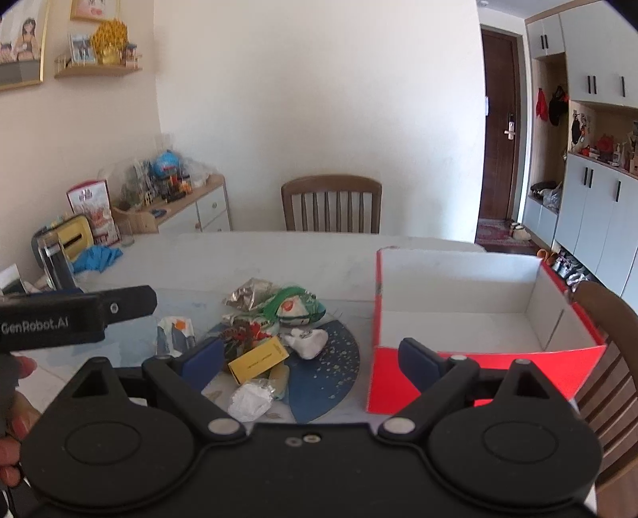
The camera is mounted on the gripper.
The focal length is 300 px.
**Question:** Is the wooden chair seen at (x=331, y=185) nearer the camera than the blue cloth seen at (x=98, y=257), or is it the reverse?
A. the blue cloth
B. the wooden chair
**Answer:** A

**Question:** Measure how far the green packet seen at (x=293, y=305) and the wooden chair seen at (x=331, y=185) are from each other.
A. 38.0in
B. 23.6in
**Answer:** A

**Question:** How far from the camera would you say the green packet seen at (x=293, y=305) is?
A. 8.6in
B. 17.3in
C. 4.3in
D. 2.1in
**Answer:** B

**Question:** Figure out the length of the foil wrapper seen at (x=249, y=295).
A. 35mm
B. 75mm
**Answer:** B

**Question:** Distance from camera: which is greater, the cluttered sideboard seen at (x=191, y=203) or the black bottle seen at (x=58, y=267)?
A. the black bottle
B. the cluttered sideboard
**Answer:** B

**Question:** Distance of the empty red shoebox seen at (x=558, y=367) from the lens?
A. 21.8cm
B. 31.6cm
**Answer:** A

